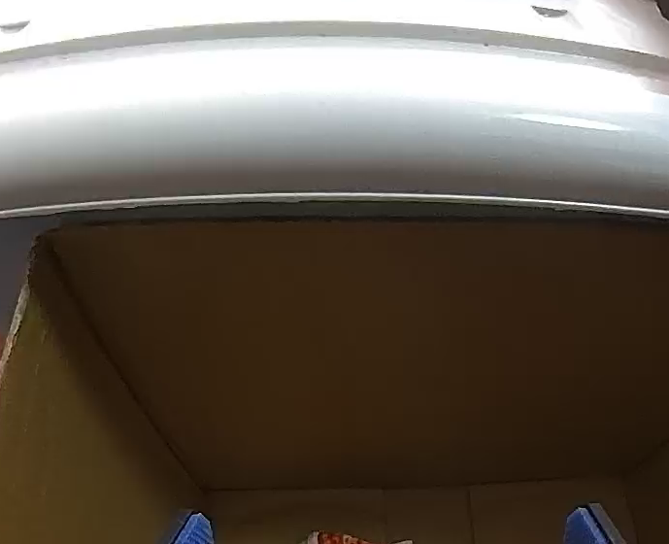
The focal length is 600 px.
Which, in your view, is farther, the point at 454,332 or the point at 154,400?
the point at 154,400

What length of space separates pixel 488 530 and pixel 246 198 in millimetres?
351

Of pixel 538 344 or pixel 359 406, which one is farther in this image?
pixel 359 406

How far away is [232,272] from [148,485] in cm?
15.5

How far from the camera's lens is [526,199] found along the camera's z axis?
165 millimetres

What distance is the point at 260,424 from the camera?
0.328 m

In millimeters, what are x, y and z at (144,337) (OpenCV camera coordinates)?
(-85, 27, 254)

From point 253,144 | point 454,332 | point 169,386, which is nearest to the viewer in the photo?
point 253,144

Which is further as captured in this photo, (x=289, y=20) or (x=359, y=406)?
(x=359, y=406)

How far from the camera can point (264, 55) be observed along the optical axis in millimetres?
187

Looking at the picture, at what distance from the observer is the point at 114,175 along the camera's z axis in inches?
6.38

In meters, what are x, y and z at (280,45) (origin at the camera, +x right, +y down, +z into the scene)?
(-0.019, -0.078, 0.193)

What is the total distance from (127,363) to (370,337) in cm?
11.7

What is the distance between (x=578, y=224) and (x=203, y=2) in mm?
164

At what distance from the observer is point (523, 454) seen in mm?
375

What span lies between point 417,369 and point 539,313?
67 mm

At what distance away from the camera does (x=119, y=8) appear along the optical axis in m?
0.216

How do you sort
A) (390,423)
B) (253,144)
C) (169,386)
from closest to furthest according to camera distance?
(253,144), (169,386), (390,423)

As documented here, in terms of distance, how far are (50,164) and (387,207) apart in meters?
0.107

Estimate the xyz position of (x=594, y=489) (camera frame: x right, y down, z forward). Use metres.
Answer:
(0.209, 0.170, 0.423)

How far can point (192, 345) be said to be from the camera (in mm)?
259

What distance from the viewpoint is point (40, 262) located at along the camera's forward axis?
196mm

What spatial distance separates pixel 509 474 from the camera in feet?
1.338
